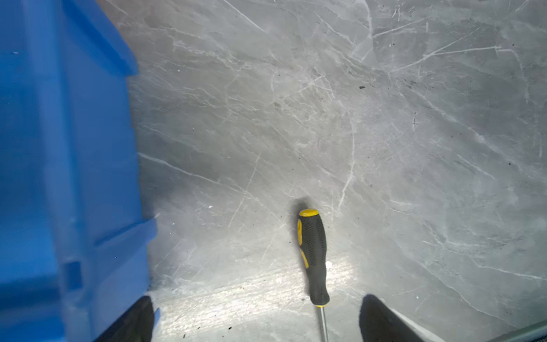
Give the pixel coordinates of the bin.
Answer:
(42, 152)

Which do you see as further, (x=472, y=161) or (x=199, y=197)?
(x=472, y=161)

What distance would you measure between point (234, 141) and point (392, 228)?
0.183 meters

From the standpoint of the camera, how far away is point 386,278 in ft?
0.808

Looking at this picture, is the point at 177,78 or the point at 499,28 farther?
the point at 499,28

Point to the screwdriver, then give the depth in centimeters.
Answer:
(314, 260), 21.0 centimeters

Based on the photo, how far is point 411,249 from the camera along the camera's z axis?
25.2 centimetres

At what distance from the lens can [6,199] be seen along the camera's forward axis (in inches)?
7.20

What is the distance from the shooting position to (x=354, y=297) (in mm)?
239

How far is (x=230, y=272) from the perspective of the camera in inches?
8.55

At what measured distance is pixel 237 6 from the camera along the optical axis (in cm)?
22.8

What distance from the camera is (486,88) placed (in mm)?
276

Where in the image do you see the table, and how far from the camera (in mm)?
(402,116), 256 mm

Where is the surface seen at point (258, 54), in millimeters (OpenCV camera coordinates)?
(-15, -106, 230)

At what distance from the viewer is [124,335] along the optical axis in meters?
0.070

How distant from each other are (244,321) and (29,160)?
0.231 metres

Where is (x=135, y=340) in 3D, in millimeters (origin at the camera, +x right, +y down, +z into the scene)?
(-47, 54, 75)

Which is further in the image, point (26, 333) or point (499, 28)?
point (499, 28)

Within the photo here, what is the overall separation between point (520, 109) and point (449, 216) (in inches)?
5.71

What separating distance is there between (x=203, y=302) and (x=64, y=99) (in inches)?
7.28
